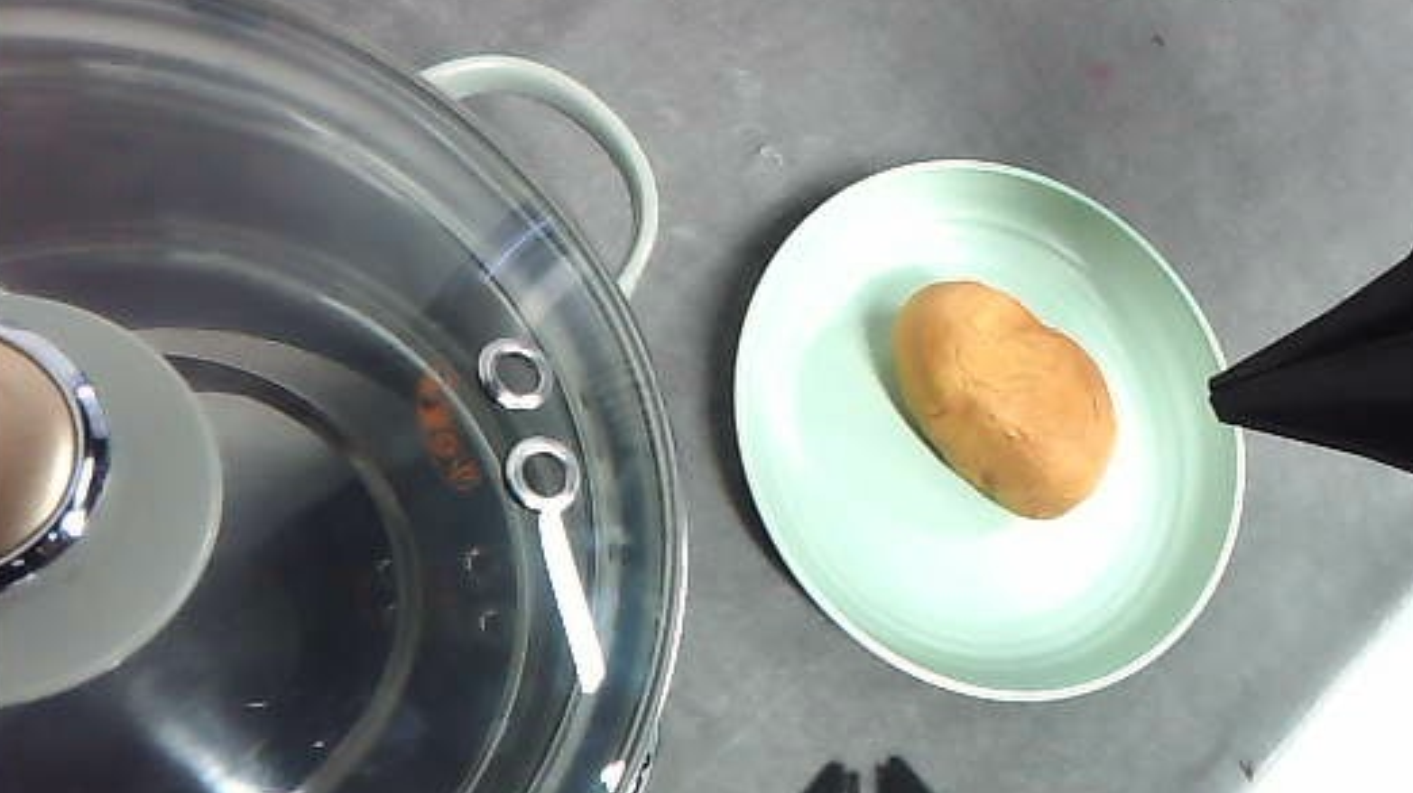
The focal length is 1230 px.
(1) Roughly how long would you say the potato is?
A. 45 mm
B. 184 mm
C. 91 mm
D. 22 mm
Solution: C.
(2) How far should the jaws open to grab the potato?
A. 124 mm
B. 59 mm
Solution: B.
